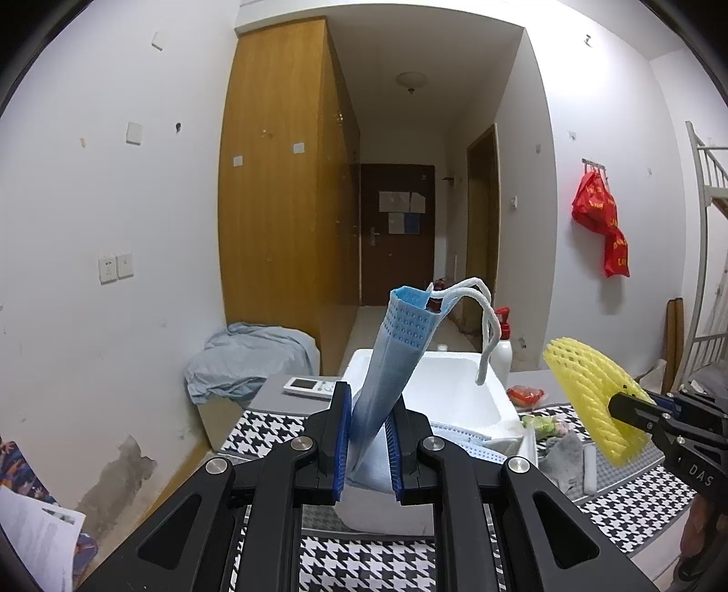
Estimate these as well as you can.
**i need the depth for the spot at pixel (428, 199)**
Roughly 3.60 m from the viewpoint.

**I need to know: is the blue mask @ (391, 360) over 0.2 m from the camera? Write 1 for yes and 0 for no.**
0

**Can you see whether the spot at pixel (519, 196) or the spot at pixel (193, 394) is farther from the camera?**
The spot at pixel (519, 196) sits farther back.

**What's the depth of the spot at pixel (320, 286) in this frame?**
1.52 m, roughly.

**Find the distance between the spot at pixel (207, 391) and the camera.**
Roughly 1.05 m from the viewpoint.

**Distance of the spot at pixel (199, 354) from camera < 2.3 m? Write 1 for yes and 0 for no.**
1

